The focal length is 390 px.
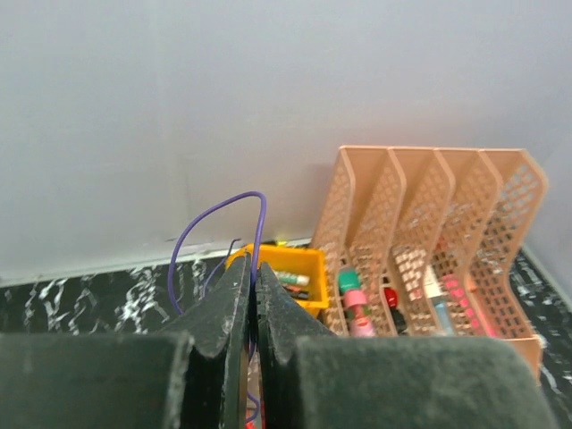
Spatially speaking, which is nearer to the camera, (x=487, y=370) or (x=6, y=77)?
(x=487, y=370)

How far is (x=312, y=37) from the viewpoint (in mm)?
531

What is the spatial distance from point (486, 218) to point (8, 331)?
2.719 ft

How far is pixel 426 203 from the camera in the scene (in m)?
0.69

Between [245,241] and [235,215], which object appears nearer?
[235,215]

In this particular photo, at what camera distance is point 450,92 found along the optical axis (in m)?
0.67

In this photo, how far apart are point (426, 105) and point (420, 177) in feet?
0.40

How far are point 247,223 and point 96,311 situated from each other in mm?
323

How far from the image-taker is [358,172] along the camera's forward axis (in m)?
0.67

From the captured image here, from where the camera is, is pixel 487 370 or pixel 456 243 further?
pixel 456 243

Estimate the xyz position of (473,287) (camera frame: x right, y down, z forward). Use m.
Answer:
(0.373, 0.146, 0.796)

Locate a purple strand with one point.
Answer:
(206, 214)

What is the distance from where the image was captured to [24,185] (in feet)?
1.83

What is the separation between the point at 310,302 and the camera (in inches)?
25.69

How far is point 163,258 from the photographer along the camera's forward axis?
0.76 m

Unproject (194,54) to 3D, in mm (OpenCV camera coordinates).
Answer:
(-120, -210, 498)

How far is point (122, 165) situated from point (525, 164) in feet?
2.18

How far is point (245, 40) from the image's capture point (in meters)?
0.51
